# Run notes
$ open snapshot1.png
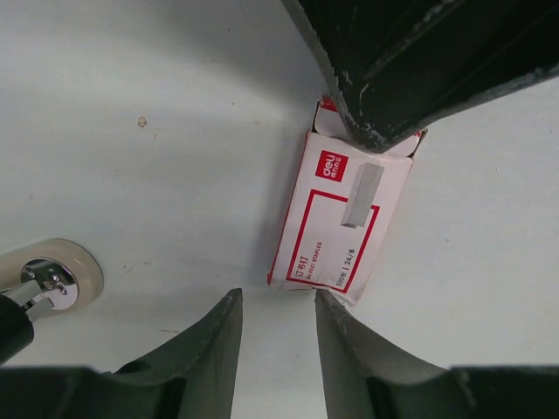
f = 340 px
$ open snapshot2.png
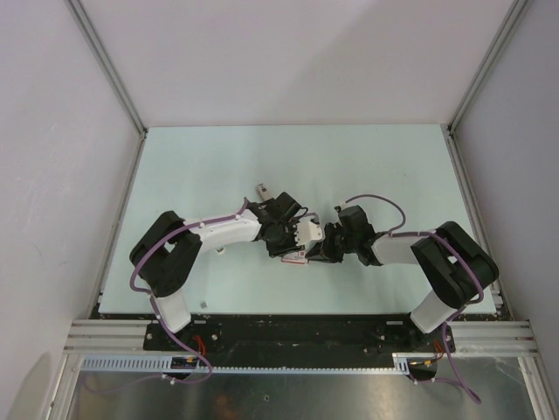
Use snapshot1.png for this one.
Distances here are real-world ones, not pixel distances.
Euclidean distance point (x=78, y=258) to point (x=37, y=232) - 2.3 centimetres.
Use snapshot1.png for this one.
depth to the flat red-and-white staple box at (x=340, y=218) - 12.8 centimetres.
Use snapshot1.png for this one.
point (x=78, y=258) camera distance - 16.1 centimetres.
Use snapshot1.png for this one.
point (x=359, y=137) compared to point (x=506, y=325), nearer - Point (x=359, y=137).
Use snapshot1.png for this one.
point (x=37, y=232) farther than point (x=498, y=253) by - 2.3 centimetres.
